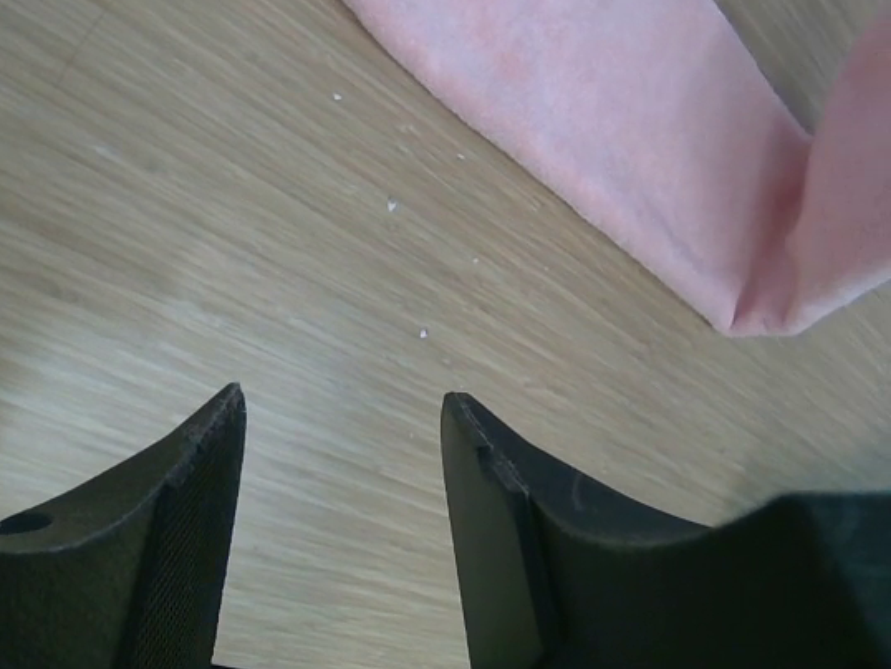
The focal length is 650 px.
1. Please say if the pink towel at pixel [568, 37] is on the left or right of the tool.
right
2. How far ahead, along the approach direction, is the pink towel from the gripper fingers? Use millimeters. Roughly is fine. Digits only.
290
